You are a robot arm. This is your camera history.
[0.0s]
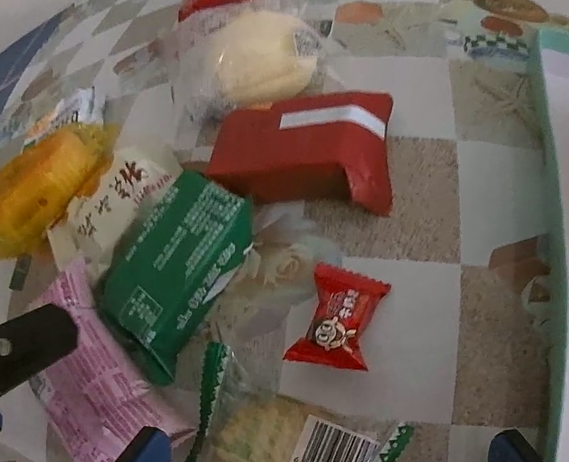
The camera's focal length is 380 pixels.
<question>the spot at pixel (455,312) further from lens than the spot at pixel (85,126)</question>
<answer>No.</answer>
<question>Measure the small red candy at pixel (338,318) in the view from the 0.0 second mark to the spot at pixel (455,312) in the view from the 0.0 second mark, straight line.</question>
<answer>5 cm.</answer>
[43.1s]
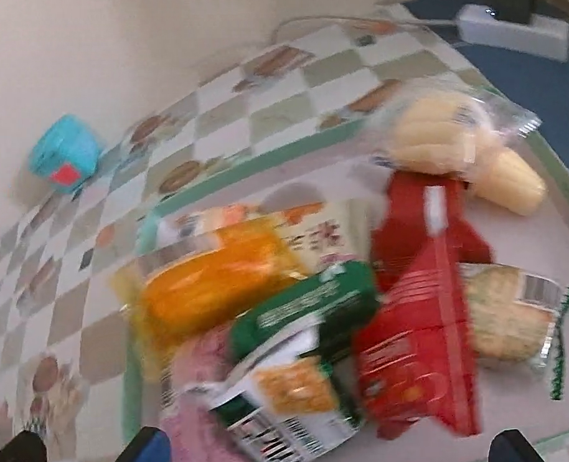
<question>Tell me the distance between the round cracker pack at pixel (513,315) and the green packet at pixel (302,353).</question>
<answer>10 cm.</answer>
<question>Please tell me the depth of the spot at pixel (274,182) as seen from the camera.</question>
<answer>31 cm.</answer>
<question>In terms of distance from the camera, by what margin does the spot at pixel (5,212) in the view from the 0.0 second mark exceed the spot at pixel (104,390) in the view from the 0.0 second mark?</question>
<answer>6 cm.</answer>
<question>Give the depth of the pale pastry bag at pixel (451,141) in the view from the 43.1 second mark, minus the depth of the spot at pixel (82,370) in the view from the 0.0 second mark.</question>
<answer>6 cm.</answer>
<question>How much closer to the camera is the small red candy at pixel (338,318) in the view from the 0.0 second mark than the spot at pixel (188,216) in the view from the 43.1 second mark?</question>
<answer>14 cm.</answer>
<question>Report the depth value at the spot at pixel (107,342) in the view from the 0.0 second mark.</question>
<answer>14 cm.</answer>
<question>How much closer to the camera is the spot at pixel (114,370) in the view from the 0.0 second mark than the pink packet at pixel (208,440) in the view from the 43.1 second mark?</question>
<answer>3 cm.</answer>
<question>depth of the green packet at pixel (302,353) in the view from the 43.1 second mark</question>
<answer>15 cm.</answer>
